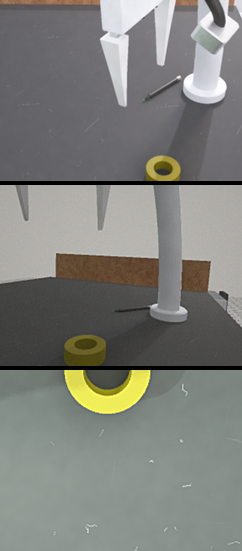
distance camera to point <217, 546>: 0.333 m
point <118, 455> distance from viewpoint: 0.297 m
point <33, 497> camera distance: 0.309 m
